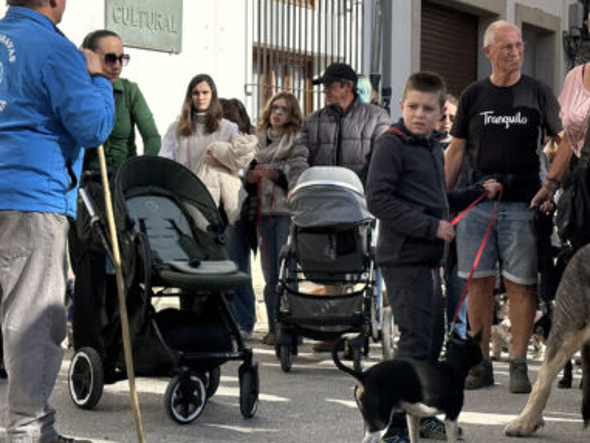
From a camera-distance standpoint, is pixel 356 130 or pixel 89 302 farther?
pixel 356 130

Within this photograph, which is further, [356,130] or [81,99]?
[356,130]

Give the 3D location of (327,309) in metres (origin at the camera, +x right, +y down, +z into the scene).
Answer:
(0.20, 0.55, 8.11)

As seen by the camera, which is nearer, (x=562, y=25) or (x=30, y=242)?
(x=30, y=242)

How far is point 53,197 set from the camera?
5.36 metres

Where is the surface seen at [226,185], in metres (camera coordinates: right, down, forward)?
(-0.49, -0.26, 9.25)

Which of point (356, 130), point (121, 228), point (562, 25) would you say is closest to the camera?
point (121, 228)

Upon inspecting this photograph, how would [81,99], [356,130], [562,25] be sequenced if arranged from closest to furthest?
1. [81,99]
2. [356,130]
3. [562,25]

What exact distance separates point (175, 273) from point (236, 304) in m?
2.93

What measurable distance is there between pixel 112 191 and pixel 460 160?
221cm

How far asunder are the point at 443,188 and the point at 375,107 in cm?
301

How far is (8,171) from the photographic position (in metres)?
5.25

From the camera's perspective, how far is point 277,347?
8.11 metres

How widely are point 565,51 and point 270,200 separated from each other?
1357cm

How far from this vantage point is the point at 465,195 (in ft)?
23.9

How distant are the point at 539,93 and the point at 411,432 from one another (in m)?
2.67

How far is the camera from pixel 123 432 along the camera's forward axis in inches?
237

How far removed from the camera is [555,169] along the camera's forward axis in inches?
283

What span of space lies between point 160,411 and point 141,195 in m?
1.14

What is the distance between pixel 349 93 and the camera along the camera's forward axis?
28.8 ft

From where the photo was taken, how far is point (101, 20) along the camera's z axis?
1078 cm

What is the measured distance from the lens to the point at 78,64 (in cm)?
530

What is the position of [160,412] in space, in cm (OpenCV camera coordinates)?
(-69, 97, 659)
